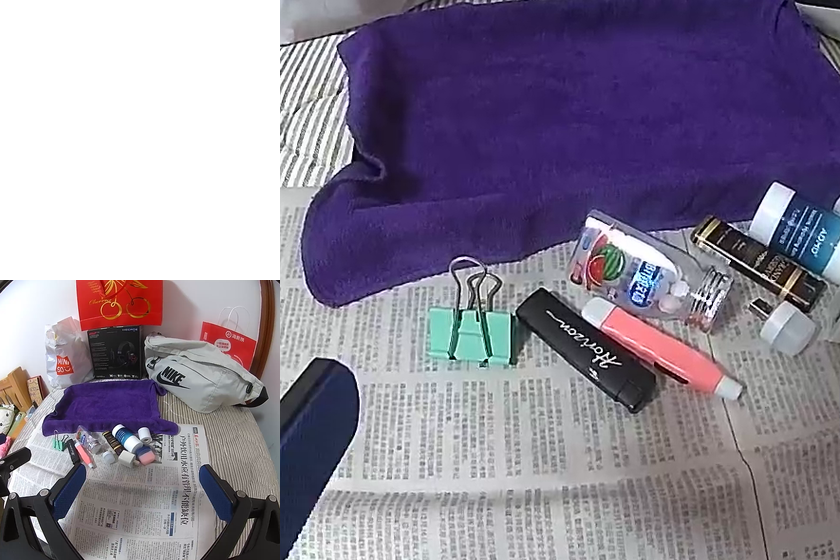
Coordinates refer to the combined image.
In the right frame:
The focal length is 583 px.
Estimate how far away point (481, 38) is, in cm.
43.3
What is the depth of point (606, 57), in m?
0.441
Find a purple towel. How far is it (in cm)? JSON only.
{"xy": [595, 118], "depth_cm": 39.4}
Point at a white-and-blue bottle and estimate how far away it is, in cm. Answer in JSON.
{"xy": [821, 231], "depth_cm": 29.9}
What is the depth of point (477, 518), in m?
0.212
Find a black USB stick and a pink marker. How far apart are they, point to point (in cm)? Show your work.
Black USB stick: at (585, 360), depth ≈ 26.8 cm
Pink marker: at (669, 354), depth ≈ 27.1 cm
Difference in the image plane ≈ 4.0 cm
Depth difference = 27.1 - 26.8 = 0.3 cm
Total distance = sqrt(difference in the image plane^2 + depth difference^2) = sqrt(4.0^2 + 0.3^2) = 4.0 cm
